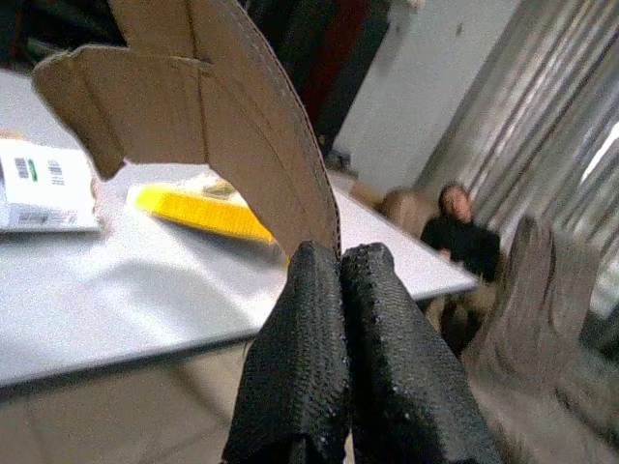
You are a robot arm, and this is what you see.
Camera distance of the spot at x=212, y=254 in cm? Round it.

40 cm.

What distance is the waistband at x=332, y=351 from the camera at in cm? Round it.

Can't see any waistband.

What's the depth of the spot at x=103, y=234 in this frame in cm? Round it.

34 cm.

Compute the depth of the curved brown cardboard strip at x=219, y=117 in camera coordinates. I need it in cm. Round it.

19 cm.

